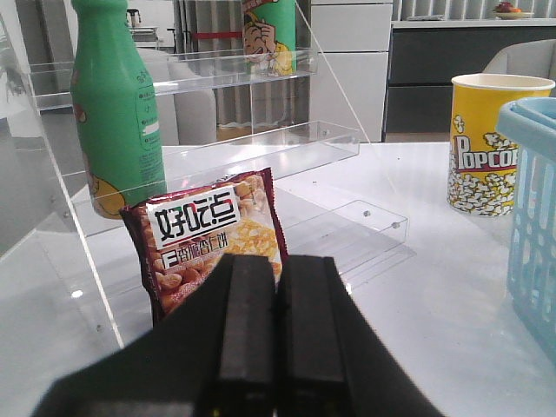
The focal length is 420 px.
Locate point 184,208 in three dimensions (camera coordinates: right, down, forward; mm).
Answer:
(-78, 16, 353)

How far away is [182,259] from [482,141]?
408mm

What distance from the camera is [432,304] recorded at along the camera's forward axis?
41.5cm

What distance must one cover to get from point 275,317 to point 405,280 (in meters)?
0.396

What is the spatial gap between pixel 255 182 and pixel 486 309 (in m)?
0.249

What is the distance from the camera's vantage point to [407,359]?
0.350 meters

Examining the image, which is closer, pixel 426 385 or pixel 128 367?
pixel 128 367

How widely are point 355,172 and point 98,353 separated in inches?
20.52

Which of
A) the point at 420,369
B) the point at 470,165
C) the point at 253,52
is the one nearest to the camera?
the point at 420,369

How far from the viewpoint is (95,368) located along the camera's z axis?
0.065 m

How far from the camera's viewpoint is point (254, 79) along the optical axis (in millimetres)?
492

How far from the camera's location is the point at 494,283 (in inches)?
17.53

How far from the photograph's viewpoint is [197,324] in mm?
81

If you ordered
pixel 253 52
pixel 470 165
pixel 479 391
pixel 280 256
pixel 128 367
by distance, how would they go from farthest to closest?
pixel 470 165 → pixel 253 52 → pixel 280 256 → pixel 479 391 → pixel 128 367

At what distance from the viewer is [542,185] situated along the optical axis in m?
0.325

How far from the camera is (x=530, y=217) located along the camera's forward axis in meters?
0.356

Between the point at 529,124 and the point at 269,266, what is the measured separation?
28.3 cm

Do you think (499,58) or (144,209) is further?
(499,58)

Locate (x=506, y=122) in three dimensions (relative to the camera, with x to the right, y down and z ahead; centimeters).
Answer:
(18.3, -5.3, 34.6)

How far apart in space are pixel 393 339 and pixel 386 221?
0.229 meters

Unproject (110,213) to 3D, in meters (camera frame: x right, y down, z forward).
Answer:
(-0.145, 0.021, 0.369)

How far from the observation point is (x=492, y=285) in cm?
44.2

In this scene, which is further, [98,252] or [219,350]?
[98,252]
